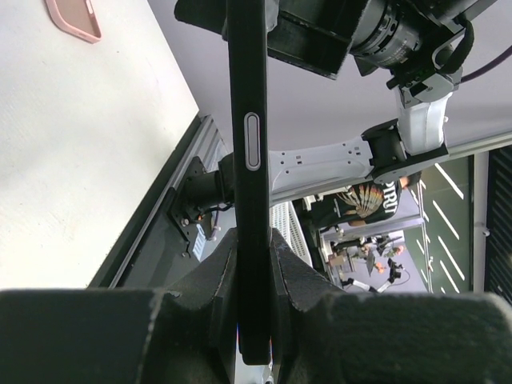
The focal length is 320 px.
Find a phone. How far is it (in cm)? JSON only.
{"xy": [247, 120], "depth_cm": 10.8}
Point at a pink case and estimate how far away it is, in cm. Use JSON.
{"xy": [72, 16], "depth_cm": 40.0}
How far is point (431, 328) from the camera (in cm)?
3.2
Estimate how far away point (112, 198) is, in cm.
39.8
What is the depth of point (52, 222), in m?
0.307
